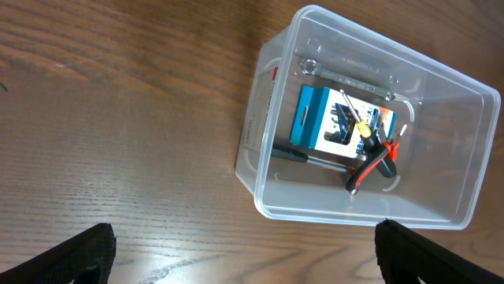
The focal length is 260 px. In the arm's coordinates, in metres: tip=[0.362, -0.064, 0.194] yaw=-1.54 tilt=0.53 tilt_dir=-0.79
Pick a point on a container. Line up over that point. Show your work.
Container: pixel (446, 106)
Where the gripper would land: (180, 154)
Error right in the picture: about 0.371 m
Error up in the picture: about 0.062 m
Picture right, in the arm's axes = (cos(yaw), sin(yaw)) = (cos(-1.54), sin(-1.54)) = (0.031, -1.000)
Picture up, in the arm's axes = (-sin(yaw), cos(yaw)) = (1.000, 0.031)
Move = error right * picture right + error up * picture up = 0.371 * (0.031, -1.000) + 0.062 * (1.000, 0.031) = (0.074, -0.369) m
Target = tip + move = (0.362, -0.064) + (0.074, -0.369) = (0.436, -0.433) m
Length of the move = sqrt(0.074^2 + (-0.369)^2) = 0.376 m
Lined up already (within 0.02 m)? 0.376 >= 0.02, so no
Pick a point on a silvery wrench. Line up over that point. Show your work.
Silvery wrench: pixel (312, 68)
Where the gripper would land: (180, 154)
Error right in the picture: about 0.164 m
Error up in the picture: about 0.106 m
Picture right, in the arm's axes = (cos(yaw), sin(yaw)) = (cos(-1.54), sin(-1.54)) = (0.031, -1.000)
Picture up, in the arm's axes = (-sin(yaw), cos(yaw)) = (1.000, 0.031)
Move = error right * picture right + error up * picture up = 0.164 * (0.031, -1.000) + 0.106 * (1.000, 0.031) = (0.111, -0.161) m
Target = tip + move = (0.362, -0.064) + (0.111, -0.161) = (0.473, -0.225) m
Length of the move = sqrt(0.111^2 + (-0.161)^2) = 0.196 m
Lined up already (within 0.02 m)? 0.196 >= 0.02, so no
